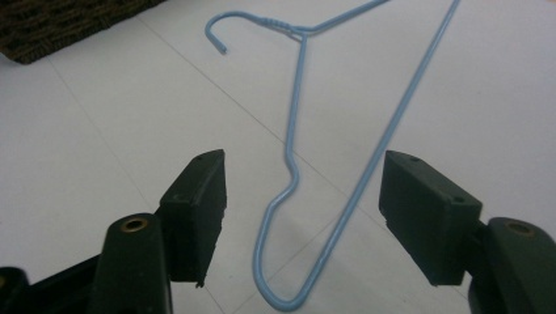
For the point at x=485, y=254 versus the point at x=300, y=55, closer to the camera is the point at x=485, y=254.
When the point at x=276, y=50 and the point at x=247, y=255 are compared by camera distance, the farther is the point at x=276, y=50.
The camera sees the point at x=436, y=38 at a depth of 25.0 cm.
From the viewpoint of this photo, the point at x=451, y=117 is 20.2 cm away.
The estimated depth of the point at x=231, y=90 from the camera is 22.6 cm.
